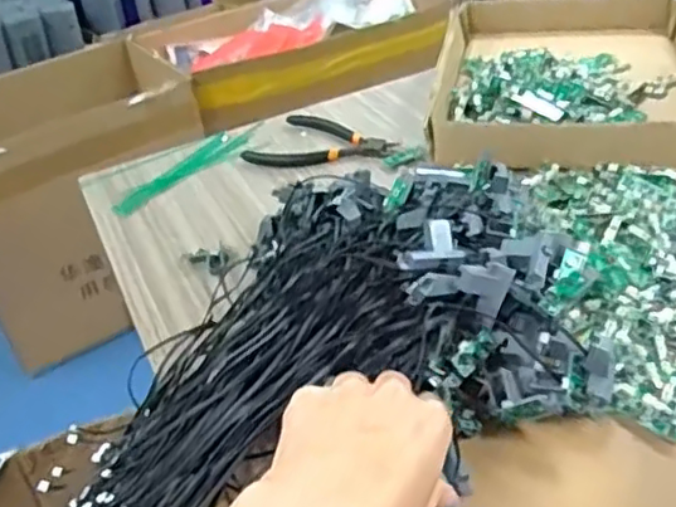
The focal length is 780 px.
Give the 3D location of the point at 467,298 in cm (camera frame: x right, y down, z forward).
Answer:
(8.0, 2.7, 48.0)

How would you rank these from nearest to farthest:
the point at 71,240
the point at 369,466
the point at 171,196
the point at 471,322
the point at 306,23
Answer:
the point at 369,466 < the point at 471,322 < the point at 171,196 < the point at 71,240 < the point at 306,23

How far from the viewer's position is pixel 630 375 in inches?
19.37

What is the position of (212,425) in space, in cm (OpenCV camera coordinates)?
(-7.5, 10.3, 48.3)

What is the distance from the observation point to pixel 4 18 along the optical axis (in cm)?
173.8

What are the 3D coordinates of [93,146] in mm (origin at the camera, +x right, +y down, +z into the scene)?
(-466, -207, 1511)

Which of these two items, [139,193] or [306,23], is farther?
[306,23]

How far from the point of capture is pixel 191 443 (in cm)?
48.0

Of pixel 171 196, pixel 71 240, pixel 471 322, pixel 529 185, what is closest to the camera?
pixel 471 322

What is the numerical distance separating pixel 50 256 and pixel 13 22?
566 millimetres

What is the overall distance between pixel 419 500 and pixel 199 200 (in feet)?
1.628

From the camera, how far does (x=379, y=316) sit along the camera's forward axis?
47.6cm

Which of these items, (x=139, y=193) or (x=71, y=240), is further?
(x=71, y=240)

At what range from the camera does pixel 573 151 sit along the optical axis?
0.706 metres

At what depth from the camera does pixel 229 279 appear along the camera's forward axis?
61.9 centimetres

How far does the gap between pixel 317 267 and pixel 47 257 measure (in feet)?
3.936

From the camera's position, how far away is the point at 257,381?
48.6cm

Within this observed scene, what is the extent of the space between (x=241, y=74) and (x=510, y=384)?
51.11 inches

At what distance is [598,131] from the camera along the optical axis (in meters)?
0.704

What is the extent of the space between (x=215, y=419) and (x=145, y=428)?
2.08 inches

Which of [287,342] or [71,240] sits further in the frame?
[71,240]

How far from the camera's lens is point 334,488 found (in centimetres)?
30.6

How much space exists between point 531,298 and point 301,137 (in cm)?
42.5
